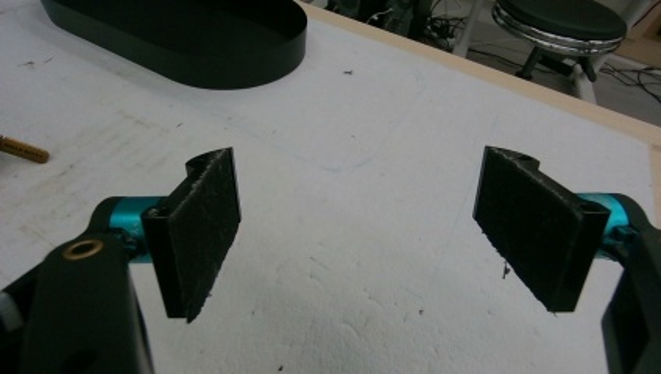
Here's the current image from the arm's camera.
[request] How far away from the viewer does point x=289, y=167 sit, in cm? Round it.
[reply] It's roughly 24 cm from the lens.
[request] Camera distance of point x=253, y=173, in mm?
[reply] 229 mm.
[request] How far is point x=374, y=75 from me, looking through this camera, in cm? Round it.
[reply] Looks like 33 cm.
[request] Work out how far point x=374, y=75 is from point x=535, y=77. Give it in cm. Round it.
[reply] I'd say 169 cm.
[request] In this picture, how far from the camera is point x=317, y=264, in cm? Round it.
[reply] 19 cm.
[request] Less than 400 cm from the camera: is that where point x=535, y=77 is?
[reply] Yes
